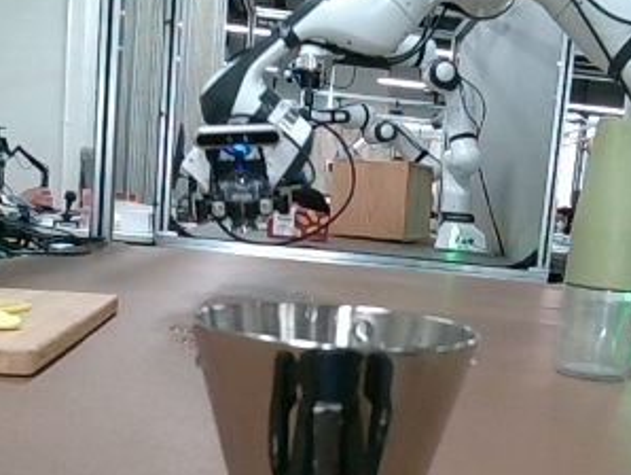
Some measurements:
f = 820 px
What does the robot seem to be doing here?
It seems to be handling a metal cup at a table.
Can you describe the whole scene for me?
A shiny metal cup stands in the foreground over a brown tabletop, with a wooden board on the left and a green and clear bottle on the right. Behind the table, white robot arms can be seen among metal framing, along with a wooden box and a tangle of cables.
closer one? the point located at (331,437) / the green bottle located at (608,238)
The point located at (331,437).
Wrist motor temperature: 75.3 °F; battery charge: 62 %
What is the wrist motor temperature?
75.3 °F
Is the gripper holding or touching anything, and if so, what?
Yes, the dark gripper fingers appear to be holding a shiny metal cup.
